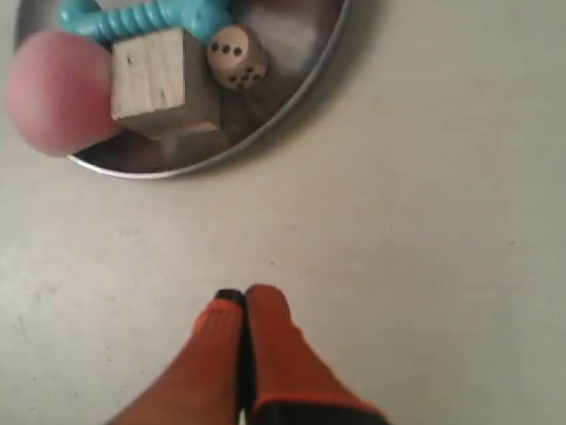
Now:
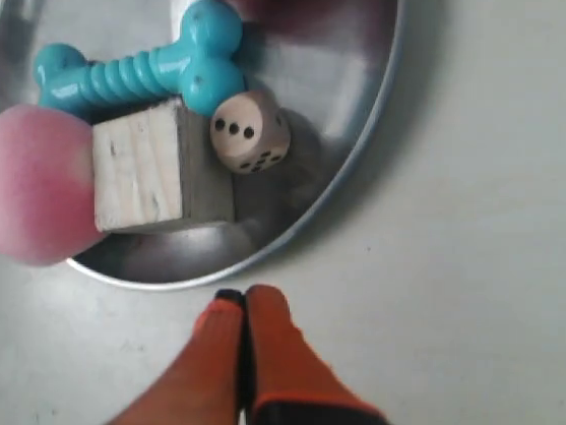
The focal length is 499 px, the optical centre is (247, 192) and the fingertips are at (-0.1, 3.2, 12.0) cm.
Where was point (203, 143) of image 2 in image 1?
[201, 60]
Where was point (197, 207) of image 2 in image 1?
[195, 103]
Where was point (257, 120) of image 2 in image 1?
[244, 42]
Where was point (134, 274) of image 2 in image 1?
[133, 168]
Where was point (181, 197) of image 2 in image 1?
[184, 92]
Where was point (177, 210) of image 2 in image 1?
[180, 101]
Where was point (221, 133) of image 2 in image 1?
[215, 52]
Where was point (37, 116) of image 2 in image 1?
[68, 34]
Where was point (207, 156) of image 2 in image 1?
[204, 70]
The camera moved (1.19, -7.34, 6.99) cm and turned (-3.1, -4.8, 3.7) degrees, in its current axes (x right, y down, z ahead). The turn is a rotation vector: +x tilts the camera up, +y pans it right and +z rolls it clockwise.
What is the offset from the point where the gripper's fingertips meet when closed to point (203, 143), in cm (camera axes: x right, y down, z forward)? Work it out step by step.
Match in image 1: (201, 60)
Lens distortion: small
With the camera's turn undone = (201, 60) rotated by (3.1, 4.8, -3.7) degrees = (233, 33)
Shift in y = 33 - 143 = -110 px
Pixels from centre = 33 - 192 = -159 px
Depth = (focal length * move down - pixels from centre * move ahead) / shift = (499 * (-7.34) - (-159) * 6.99) / (-110) = (-3662.66 - (-1111.41)) / (-110) = -2551.25 / (-110) = 23.2 cm
Right of the camera = (x - centre x) * depth / focal length = (203 - 247) * 23.2 / 499 = -2.0 cm
Down from the camera = (y - centre y) * depth / focal length = (143 - 192) * 23.2 / 499 = -2.3 cm
Offset = (right, down, depth) - fingertips = (-2.0, -2.3, 23.2) - (-0.1, 3.2, 12.0) = (-1.9, -5.5, 11.2) cm
Between the fingers? no
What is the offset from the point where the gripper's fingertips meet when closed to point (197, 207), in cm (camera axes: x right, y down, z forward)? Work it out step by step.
Match in image 1: (195, 103)
Lens distortion: small
With the camera's turn undone = (195, 103) rotated by (3.1, 4.8, -3.7) degrees = (230, 78)
Shift in y = 78 - 207 = -129 px
Pixels from centre = 78 - 192 = -114 px
Depth = (focal length * move down - pixels from centre * move ahead) / shift = (499 * (-7.34) - (-114) * 6.99) / (-129) = (-3662.66 - (-796.86)) / (-129) = -2865.8 / (-129) = 22.2 cm
Right of the camera = (x - centre x) * depth / focal length = (197 - 247) * 22.2 / 499 = -2.2 cm
Down from the camera = (y - centre y) * depth / focal length = (207 - 192) * 22.2 / 499 = 0.7 cm
Offset = (right, down, depth) - fingertips = (-2.2, 0.7, 22.2) - (-0.1, 3.2, 12.0) = (-2.1, -2.5, 10.2) cm
Between the fingers? no
